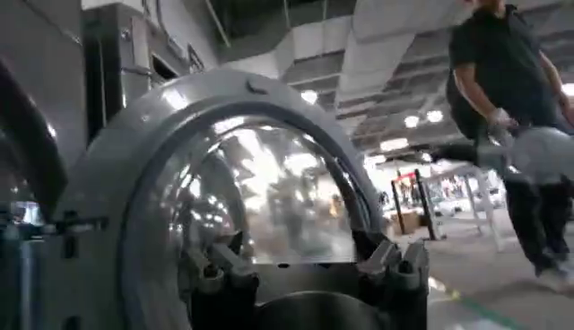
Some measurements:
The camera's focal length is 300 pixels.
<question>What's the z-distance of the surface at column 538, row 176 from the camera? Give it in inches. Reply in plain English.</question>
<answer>Somewhere near 24.5 inches.</answer>
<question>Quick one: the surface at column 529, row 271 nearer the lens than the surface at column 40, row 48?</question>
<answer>no</answer>
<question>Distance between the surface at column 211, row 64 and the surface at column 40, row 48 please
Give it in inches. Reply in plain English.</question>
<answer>Close to 204.1 inches.</answer>
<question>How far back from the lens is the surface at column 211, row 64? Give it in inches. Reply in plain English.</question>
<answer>I'd say 201.8 inches.</answer>
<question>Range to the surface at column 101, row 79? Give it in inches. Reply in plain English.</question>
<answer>Approximately 18.6 inches.</answer>
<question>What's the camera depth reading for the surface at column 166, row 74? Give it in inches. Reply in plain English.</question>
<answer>Somewhere near 25.6 inches.</answer>
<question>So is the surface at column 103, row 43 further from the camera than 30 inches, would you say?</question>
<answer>no</answer>
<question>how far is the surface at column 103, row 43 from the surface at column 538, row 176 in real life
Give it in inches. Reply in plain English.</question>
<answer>About 34.4 inches.</answer>
